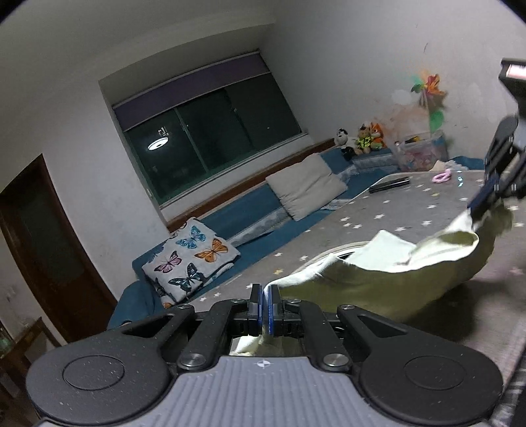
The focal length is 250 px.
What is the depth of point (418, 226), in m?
0.492
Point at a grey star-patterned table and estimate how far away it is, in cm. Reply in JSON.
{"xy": [410, 210], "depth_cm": 57.6}
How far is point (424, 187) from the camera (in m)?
0.653
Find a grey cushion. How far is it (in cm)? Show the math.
Position in the image: (305, 185)
Edges: (294, 164), (322, 207)
Span in the image = sqrt((322 - 294)^2 + (207 - 164)^2) = 51 px
Real span: about 46.5 cm
Depth = focal length * real span / span in the image = 250 * 46.5 / 51 = 227.9 cm
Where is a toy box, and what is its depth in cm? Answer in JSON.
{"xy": [422, 154], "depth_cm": 148.6}
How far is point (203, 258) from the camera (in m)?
1.726
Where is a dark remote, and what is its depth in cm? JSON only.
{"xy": [389, 184], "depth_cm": 78.9}
